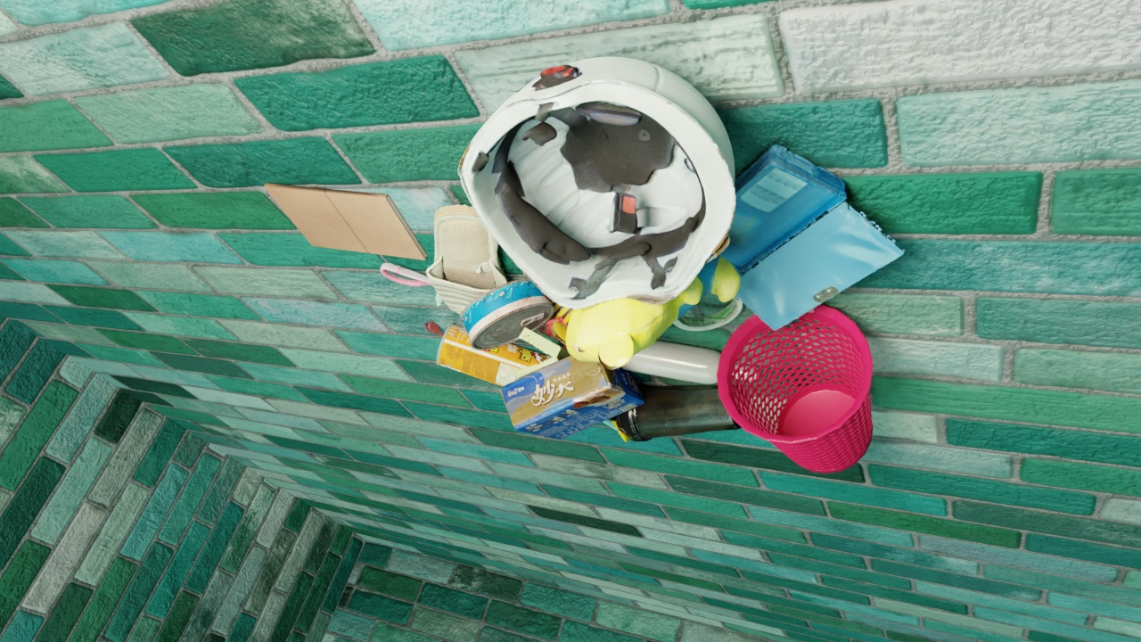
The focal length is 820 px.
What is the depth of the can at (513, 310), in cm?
116.5
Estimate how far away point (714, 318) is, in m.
1.037
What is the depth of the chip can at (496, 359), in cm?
137.8
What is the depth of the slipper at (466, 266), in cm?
115.0
